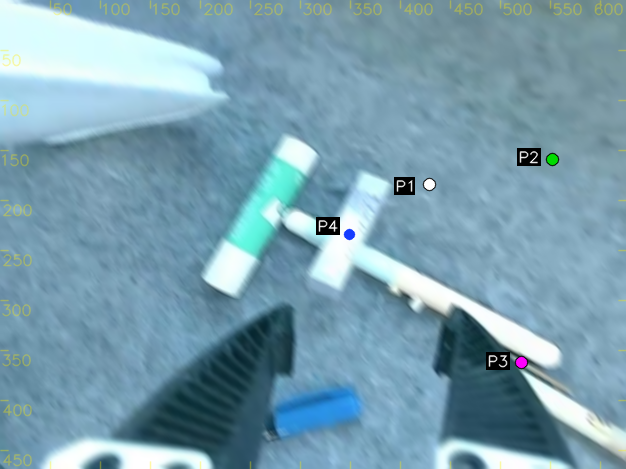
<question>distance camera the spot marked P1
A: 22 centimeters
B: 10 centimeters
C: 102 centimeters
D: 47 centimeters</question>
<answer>A</answer>
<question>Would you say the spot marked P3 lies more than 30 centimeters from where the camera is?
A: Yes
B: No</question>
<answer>B</answer>
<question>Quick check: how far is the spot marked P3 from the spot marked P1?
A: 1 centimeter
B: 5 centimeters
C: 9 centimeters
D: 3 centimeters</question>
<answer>C</answer>
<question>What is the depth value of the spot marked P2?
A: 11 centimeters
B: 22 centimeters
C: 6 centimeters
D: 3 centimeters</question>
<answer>B</answer>
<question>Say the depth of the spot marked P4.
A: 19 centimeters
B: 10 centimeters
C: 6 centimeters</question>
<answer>A</answer>
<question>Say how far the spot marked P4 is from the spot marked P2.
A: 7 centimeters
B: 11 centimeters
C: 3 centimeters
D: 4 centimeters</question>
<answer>B</answer>
